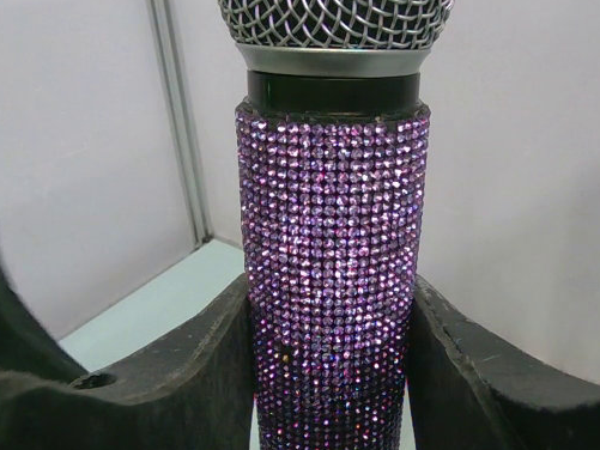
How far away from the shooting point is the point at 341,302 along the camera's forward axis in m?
0.103

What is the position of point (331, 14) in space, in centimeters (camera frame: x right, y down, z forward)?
(0.5, -3.4, 8.4)

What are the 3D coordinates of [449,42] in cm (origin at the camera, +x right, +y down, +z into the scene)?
(17.0, -20.7, 57.4)

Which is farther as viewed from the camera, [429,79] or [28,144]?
[28,144]

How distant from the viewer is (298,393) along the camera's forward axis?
0.366ft

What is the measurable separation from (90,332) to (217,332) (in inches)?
30.16

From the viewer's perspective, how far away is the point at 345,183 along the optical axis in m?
0.095

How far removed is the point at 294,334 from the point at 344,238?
2.4cm

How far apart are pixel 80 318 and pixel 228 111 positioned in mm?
423

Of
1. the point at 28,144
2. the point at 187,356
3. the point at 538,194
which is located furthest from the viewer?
the point at 28,144

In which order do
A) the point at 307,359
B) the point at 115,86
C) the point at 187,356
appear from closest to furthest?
1. the point at 187,356
2. the point at 307,359
3. the point at 115,86

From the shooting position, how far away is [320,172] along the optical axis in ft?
0.308

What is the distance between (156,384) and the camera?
0.240 feet

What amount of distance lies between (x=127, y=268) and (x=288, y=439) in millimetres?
861

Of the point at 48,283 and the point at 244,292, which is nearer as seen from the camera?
the point at 244,292

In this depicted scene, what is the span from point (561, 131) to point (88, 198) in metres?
0.680

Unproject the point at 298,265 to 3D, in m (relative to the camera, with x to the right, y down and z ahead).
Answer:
(0.000, 0.008, 0.102)

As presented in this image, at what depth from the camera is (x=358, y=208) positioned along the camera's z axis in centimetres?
9.7

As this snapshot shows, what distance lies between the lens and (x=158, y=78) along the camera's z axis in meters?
0.863

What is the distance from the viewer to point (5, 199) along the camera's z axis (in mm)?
726

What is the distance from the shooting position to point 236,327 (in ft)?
0.353

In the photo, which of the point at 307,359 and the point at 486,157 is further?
the point at 486,157

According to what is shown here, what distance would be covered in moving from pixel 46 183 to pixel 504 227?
640 millimetres
